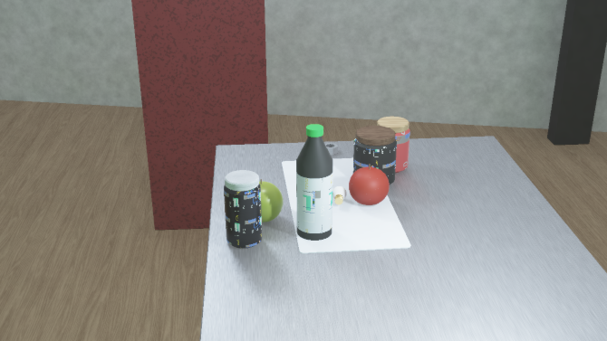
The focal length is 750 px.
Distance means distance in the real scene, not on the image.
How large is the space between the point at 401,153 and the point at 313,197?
1.188 ft

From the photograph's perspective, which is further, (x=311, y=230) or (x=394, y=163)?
(x=394, y=163)

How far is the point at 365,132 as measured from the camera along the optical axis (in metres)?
1.575

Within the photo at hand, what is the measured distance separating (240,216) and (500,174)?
635 millimetres

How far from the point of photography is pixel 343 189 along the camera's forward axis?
1520 millimetres

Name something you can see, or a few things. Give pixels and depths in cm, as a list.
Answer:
- jar [243, 209]: 132.0 cm
- bottle [314, 187]: 133.8 cm

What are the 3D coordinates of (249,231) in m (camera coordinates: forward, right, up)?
(1.341, -0.097, -0.109)

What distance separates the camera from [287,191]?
1.574m

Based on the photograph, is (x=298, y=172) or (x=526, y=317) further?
(x=298, y=172)

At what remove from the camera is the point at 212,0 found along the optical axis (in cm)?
279.5

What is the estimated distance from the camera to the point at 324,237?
1386mm

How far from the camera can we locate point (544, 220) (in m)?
1.457

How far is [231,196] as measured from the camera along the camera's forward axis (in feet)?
4.314

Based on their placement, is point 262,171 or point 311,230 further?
point 262,171

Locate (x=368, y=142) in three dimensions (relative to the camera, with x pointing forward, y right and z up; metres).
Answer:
(1.545, 0.132, 0.057)

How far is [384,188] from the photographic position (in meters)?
1.481

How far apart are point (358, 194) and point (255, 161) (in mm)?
334

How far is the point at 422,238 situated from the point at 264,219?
0.296m
